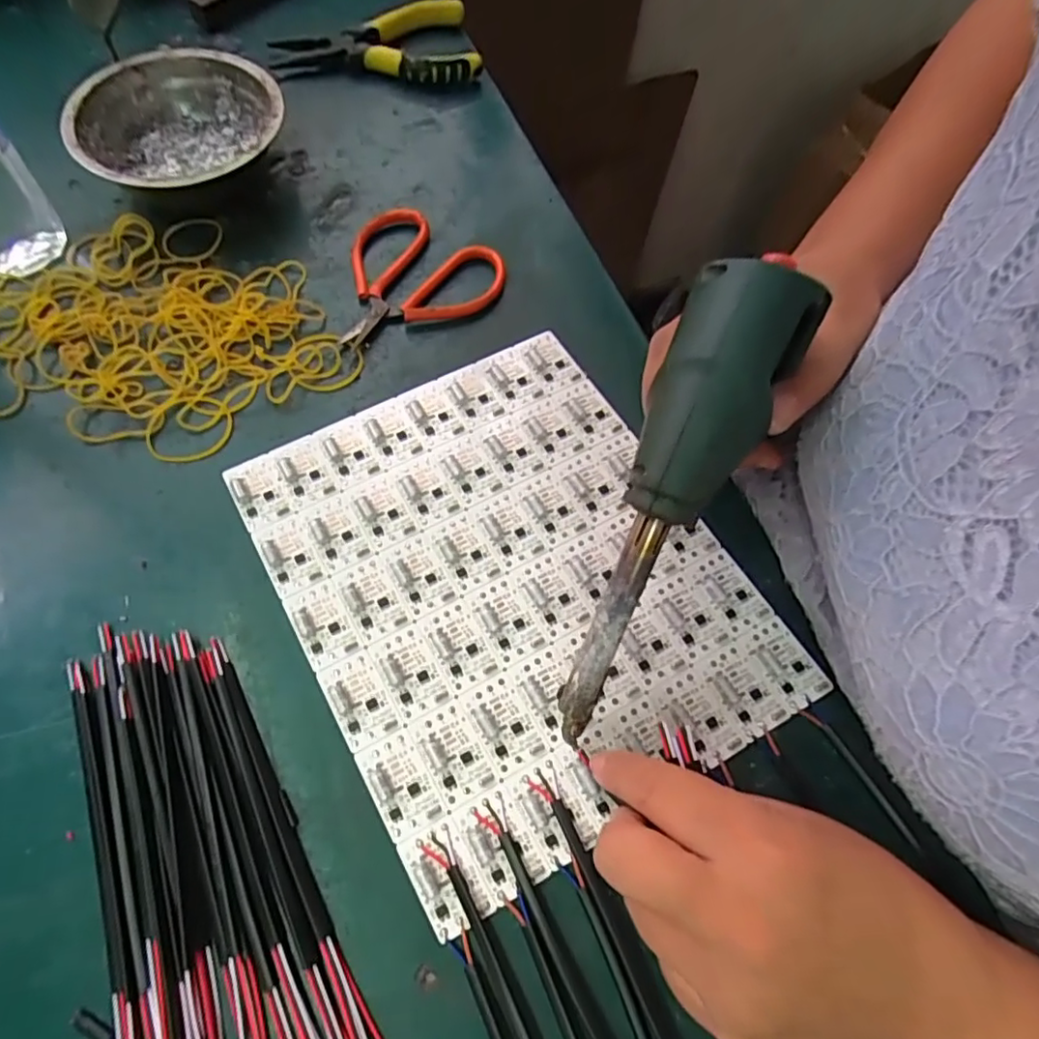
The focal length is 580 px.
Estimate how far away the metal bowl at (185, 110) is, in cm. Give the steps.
Opposite edges: (60, 118), (284, 118)
Physical size ≈ 14.1 cm
Size in pixels = 284 - 60 = 224 px
Distance from the camera = focal length * physical size / size in pixels = 580 * 14.1 / 224 = 36.5 cm
